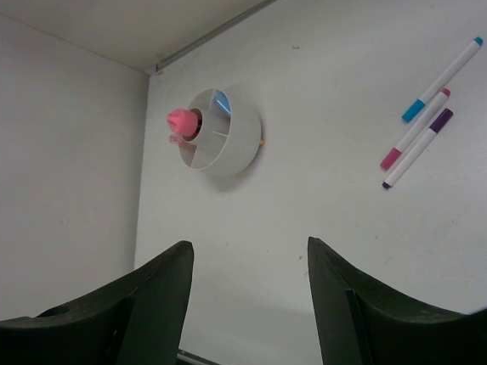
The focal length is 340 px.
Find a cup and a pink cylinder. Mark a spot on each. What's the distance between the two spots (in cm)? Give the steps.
Cup: pixel (239, 145), depth ~ 56.9 cm
Pink cylinder: pixel (184, 122), depth ~ 54.7 cm
Offset across the image ~ 9.4 cm
Depth offset = 56.9 - 54.7 = 2.2 cm
Straight-line distance = sqrt(offset across the image**2 + depth offset**2) = sqrt(9.4**2 + 2.2**2) = 9.7 cm
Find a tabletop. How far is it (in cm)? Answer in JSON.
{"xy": [328, 200], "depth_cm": 51.6}
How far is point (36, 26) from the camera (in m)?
0.800
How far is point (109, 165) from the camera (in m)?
0.903
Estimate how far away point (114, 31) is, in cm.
81.2
